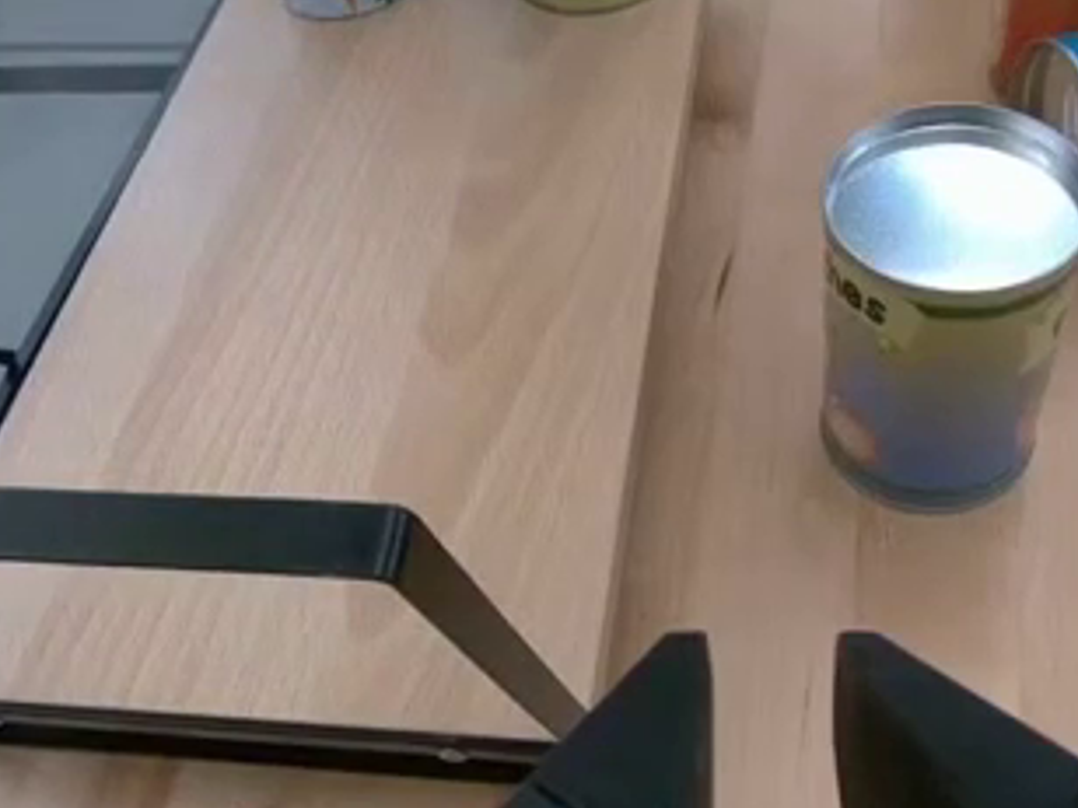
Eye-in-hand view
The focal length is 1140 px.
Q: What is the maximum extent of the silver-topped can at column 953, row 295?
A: It comes to about 11.6 centimetres.
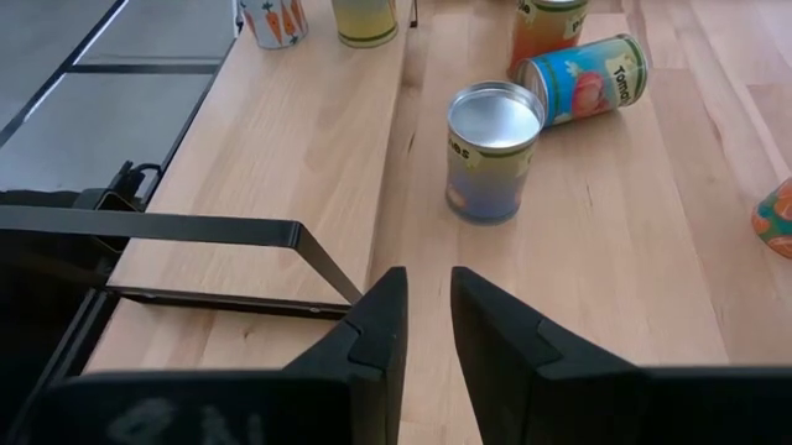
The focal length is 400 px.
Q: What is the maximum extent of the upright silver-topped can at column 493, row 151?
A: It comes to about 11.3 centimetres.
